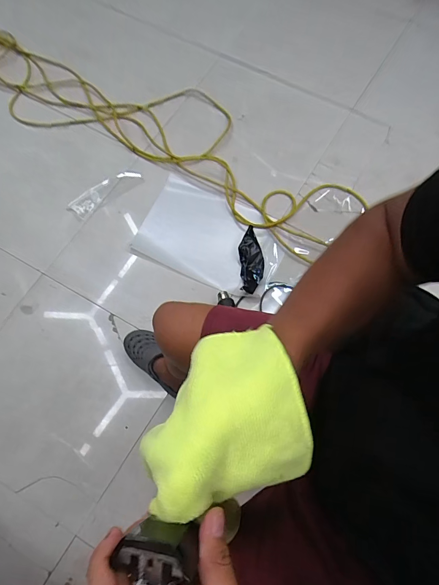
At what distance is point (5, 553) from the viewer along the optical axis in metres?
0.764

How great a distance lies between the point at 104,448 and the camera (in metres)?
0.911

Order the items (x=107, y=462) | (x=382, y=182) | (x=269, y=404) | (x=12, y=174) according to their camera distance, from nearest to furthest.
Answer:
(x=269, y=404)
(x=107, y=462)
(x=382, y=182)
(x=12, y=174)

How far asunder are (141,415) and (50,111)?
1.260m

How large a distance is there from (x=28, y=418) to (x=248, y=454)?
976mm

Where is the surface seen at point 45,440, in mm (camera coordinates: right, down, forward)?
(-510, 439, 921)

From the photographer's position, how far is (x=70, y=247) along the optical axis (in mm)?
1219

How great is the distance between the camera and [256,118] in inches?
59.66

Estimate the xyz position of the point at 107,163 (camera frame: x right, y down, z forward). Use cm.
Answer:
(-42.7, -46.2, 145.2)

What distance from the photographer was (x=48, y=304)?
1.131 meters

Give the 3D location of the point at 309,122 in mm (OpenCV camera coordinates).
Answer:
(355, -631, 1502)

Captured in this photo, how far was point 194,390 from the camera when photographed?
0.231 meters

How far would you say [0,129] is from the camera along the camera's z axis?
160.1 cm

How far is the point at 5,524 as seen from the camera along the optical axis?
807 millimetres

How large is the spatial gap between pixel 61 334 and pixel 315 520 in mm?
961

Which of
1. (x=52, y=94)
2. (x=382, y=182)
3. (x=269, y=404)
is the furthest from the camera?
(x=52, y=94)

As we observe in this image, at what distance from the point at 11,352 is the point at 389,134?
4.989 ft

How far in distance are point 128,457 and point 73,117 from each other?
132.1cm

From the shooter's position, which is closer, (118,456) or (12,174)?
(118,456)

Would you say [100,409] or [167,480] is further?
[100,409]

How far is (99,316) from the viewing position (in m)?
1.105

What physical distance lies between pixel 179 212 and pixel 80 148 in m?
0.509

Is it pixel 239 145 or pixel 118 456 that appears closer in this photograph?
pixel 118 456
